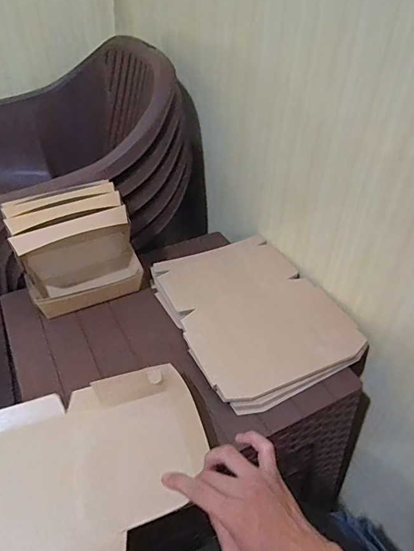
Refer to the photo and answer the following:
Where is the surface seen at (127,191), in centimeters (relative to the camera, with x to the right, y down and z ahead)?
(-15.0, -15.9, 80.4)

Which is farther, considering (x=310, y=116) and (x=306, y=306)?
(x=306, y=306)

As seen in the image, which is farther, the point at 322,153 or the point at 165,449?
the point at 322,153

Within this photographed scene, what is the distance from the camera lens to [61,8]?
114.5cm

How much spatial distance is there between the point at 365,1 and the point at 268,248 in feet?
1.400

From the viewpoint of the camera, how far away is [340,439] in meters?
0.689

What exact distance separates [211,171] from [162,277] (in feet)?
1.048

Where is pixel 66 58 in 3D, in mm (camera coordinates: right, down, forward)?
(-396, -611, 1203)

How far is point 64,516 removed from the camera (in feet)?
1.586

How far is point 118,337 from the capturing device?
2.218ft

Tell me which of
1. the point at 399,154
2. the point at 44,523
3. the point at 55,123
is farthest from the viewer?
the point at 55,123

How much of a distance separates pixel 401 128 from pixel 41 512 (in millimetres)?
621

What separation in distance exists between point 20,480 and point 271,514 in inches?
12.24

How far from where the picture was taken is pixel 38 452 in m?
0.537

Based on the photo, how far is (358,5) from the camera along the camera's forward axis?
0.511m

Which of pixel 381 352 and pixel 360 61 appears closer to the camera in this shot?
pixel 360 61

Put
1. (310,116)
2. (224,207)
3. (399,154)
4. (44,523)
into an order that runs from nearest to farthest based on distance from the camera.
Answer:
(44,523), (399,154), (310,116), (224,207)

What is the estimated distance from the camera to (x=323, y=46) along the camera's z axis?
1.887 feet

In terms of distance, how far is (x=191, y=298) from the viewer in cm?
71.4

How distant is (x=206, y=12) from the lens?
0.801m

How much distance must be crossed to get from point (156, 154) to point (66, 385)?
17.55 inches

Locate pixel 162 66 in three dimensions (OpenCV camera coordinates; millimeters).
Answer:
(-86, -402, 818)

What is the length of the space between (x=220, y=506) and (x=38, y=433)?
0.281m
